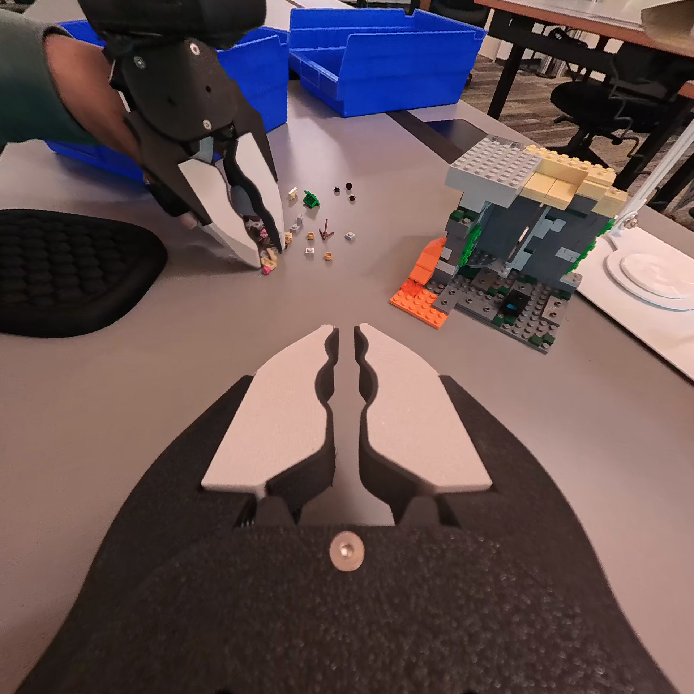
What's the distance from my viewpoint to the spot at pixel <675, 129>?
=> 130.2 cm
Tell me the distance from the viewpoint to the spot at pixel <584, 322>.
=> 25.6 cm
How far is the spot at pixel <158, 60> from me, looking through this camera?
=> 18.0 cm
